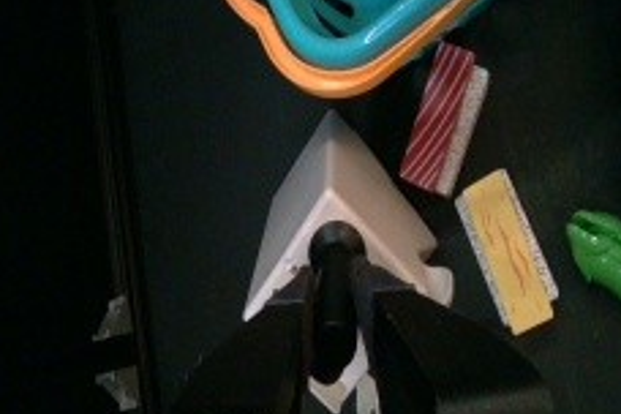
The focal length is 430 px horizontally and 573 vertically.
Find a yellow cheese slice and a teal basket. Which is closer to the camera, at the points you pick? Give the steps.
Yellow cheese slice: at (502, 238), depth ≈ 26.9 cm
Teal basket: at (333, 14), depth ≈ 31.0 cm
Depths: 26.9 < 31.0
Answer: yellow cheese slice
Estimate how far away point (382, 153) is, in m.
0.331
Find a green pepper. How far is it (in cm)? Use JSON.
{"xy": [606, 249], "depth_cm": 25.2}
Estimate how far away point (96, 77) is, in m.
0.421
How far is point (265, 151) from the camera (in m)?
0.368
